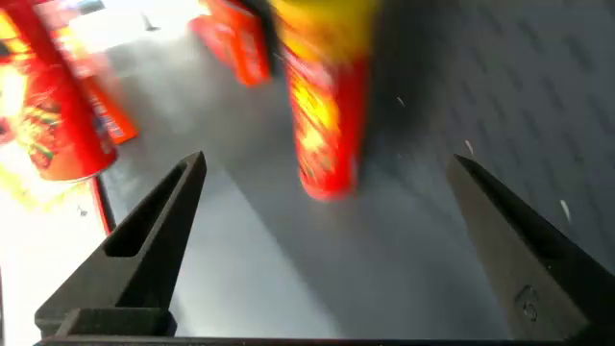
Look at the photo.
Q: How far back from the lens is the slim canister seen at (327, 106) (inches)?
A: 10.2 inches.
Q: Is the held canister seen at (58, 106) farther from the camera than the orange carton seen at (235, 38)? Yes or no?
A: No.
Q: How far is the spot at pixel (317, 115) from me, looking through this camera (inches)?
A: 10.7 inches.
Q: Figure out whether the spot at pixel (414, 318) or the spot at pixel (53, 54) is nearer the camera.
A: The spot at pixel (53, 54).
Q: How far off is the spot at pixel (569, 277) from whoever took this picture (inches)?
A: 2.7 inches.
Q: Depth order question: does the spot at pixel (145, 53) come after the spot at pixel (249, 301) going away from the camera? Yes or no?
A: Yes.
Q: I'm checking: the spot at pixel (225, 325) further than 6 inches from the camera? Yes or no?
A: Yes.
